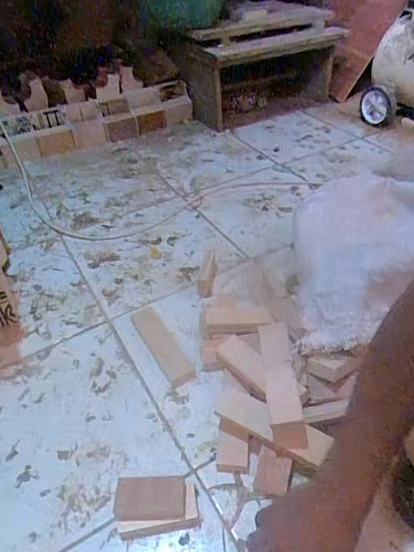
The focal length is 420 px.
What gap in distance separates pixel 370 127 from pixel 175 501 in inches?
44.00

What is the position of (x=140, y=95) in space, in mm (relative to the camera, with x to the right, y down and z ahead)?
(-216, -590, 1372)

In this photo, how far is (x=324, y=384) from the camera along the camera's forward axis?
0.52 m

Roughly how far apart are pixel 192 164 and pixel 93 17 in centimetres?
40.4

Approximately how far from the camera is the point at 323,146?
1174mm

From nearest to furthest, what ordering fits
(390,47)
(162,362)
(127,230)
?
(162,362) < (127,230) < (390,47)

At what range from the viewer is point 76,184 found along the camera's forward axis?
3.586 ft

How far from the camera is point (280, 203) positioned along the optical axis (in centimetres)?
97.9

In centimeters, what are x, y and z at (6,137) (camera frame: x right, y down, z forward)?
(-54.9, -37.9, 114.7)

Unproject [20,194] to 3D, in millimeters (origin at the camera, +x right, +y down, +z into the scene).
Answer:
(-460, -201, 1036)

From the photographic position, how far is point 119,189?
106.7 centimetres

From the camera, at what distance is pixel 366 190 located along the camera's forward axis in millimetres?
809

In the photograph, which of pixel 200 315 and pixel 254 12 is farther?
pixel 254 12

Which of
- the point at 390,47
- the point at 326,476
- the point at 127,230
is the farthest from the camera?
the point at 390,47

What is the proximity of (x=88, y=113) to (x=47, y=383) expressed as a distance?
84.9cm

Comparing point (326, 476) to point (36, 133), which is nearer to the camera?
point (326, 476)

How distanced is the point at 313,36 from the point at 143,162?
0.59 meters

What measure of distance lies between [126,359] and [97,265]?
0.811 ft

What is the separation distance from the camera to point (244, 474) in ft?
1.73

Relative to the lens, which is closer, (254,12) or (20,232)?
(20,232)

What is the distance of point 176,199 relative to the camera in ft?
3.34

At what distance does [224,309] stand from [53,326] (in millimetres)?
297

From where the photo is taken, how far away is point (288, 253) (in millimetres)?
820
